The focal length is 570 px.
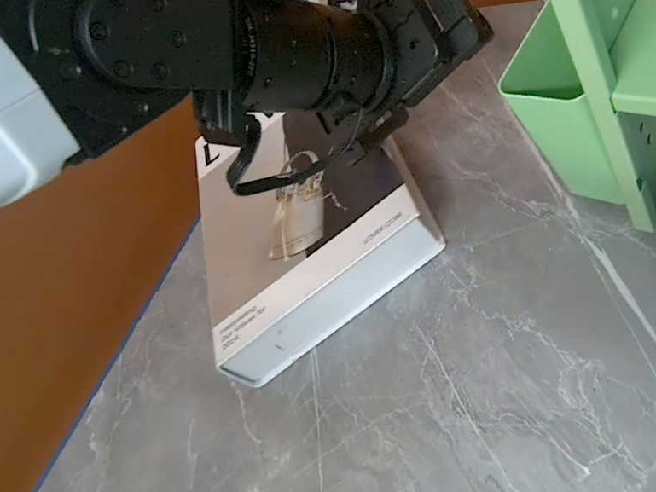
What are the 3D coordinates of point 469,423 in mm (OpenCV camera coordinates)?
(85, 98, 337)

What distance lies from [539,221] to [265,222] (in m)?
0.220

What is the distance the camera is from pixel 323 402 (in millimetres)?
415

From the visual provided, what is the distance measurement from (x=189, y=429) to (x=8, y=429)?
7.60 inches

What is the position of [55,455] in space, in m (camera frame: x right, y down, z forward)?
(-0.222, 0.168, 0.604)

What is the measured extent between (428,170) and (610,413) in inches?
9.26

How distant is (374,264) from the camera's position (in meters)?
0.405

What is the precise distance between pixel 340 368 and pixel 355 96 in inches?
7.16

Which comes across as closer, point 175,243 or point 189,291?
point 189,291

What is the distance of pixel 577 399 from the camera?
0.986 ft

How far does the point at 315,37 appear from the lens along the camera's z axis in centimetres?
29.5

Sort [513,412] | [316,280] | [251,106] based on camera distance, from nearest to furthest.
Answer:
[251,106] → [513,412] → [316,280]

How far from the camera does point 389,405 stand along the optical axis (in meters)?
0.380

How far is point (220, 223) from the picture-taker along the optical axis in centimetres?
52.1

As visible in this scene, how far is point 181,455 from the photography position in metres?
0.475

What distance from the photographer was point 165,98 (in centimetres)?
24.3

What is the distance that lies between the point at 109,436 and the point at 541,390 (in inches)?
14.38

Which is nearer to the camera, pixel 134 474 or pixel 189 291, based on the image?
pixel 134 474

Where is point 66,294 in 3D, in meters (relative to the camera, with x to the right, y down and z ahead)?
(-0.222, 0.037, 0.610)

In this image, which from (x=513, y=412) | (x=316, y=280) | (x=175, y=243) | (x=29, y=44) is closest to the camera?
(x=29, y=44)

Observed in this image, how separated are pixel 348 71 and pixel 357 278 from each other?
146 mm

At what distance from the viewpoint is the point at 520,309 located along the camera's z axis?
34.9cm

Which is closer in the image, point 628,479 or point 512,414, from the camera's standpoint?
point 628,479
